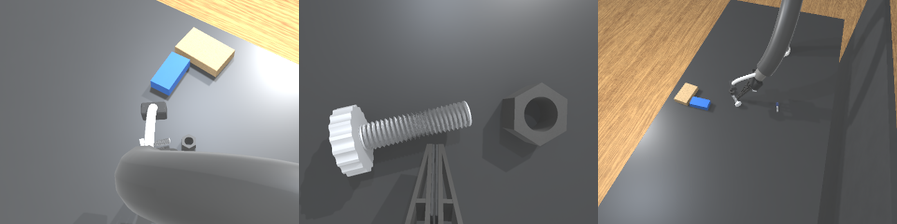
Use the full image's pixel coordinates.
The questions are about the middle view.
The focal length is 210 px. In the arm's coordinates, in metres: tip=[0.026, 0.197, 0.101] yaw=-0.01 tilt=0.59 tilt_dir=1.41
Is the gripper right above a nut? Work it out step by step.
Nut: pixel (548, 114)
Where the gripper would land: (432, 147)
Error right in the image: about 0.058 m
Error up in the image: about 0.018 m
Image right, in the arm's axes = (cos(yaw), sin(yaw)) = (cos(-0.01), sin(-0.01)) = (1.000, -0.010)
Image up, in the arm's axes = (-sin(yaw), cos(yaw)) = (0.010, 1.000)
Move = error right * image right + error up * image up = 0.058 * (1.000, -0.010) + 0.018 * (0.010, 1.000) = (0.058, 0.017) m
Goal = tip + move = (0.026, 0.197) + (0.058, 0.017) = (0.084, 0.214) m
Length of the move = sqrt(0.058^2 + 0.017^2) = 0.060 m
Lined up (within 0.02 m)? 0.060 >= 0.02, so no
